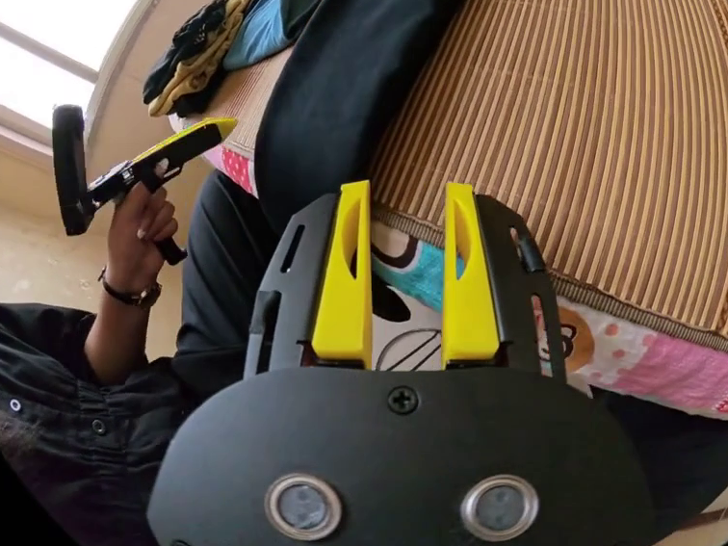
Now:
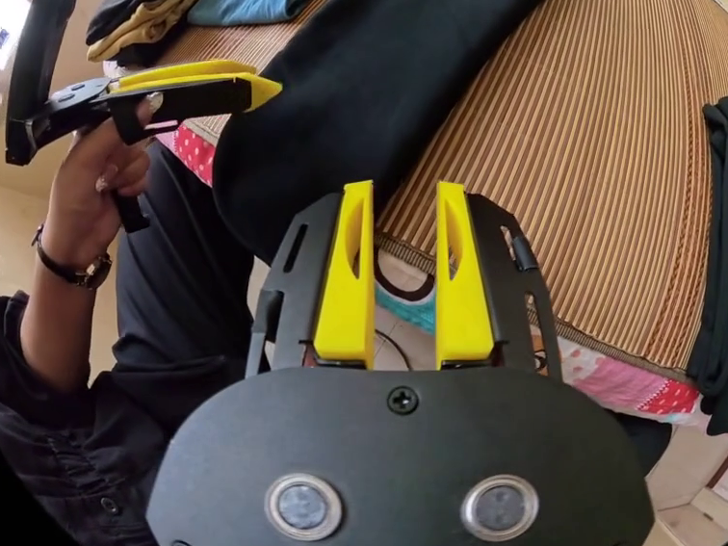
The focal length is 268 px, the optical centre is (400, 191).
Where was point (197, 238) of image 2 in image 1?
[248, 241]
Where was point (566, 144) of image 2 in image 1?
[556, 68]
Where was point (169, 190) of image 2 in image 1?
[223, 204]
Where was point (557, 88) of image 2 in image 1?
[535, 15]
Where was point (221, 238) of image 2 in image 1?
[269, 240]
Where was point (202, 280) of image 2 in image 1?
[250, 275]
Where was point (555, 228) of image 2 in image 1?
[554, 164]
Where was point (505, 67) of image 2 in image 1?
[474, 15]
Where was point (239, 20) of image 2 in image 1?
[259, 56]
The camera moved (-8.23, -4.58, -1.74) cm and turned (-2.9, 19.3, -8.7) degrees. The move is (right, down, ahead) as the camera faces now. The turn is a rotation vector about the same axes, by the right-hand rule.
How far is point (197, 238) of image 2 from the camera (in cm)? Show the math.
Match in image 1: (248, 241)
Lens distortion: too large to triangulate
Depth by eye ≈ 28.5 cm
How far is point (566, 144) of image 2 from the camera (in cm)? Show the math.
Match in image 1: (556, 68)
Lens distortion: too large to triangulate
Depth by eye ≈ 21.5 cm
